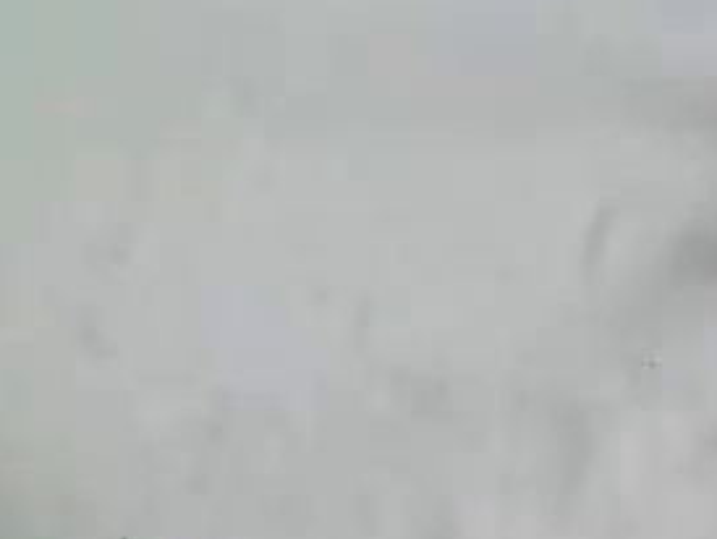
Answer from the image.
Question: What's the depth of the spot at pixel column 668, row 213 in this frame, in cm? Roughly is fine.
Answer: 23

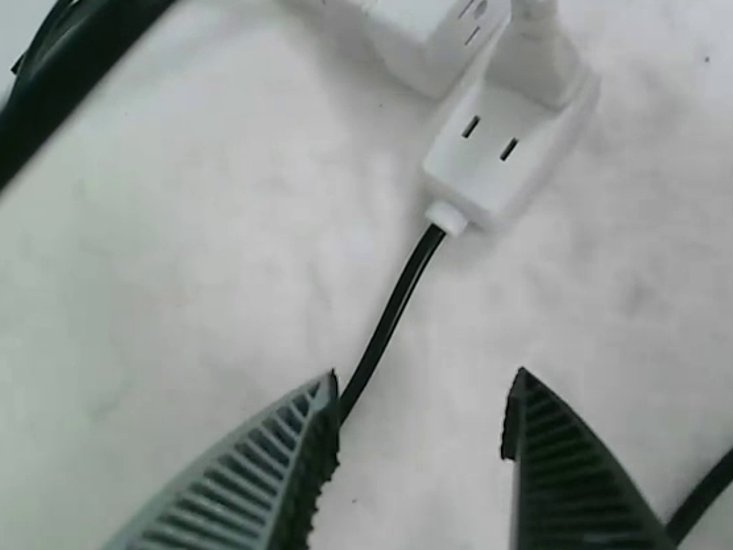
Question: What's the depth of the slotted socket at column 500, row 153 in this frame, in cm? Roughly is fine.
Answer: 14

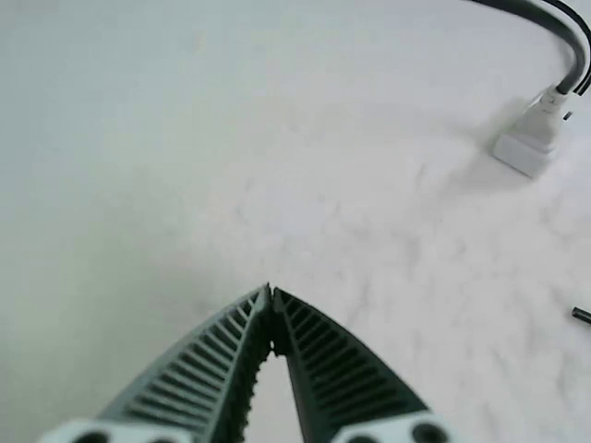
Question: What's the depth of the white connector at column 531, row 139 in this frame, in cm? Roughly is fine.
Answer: 20

